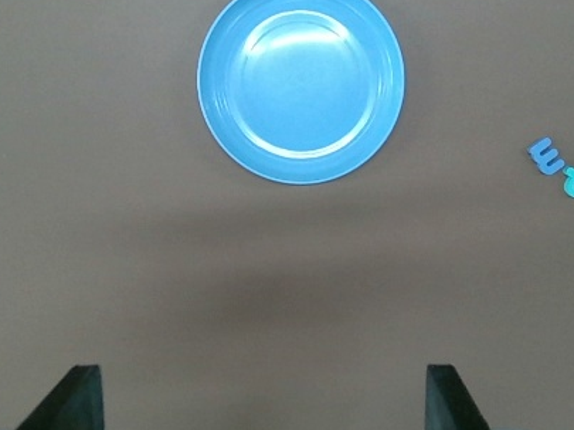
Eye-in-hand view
> Tell me the distance between the camera and the blue plate seen at 301,63.
[1] 54 centimetres [2] 83 centimetres [3] 35 centimetres
1
> How big a vertical shift, in the gripper's frame, aims the gripper at the blue plate seen at 301,63?
[1] down: 13 centimetres [2] up: 13 centimetres
2
> Lateral shift needed to align the end effector with the blue plate seen at 301,63? No need to be exact.
Right: 1 centimetre
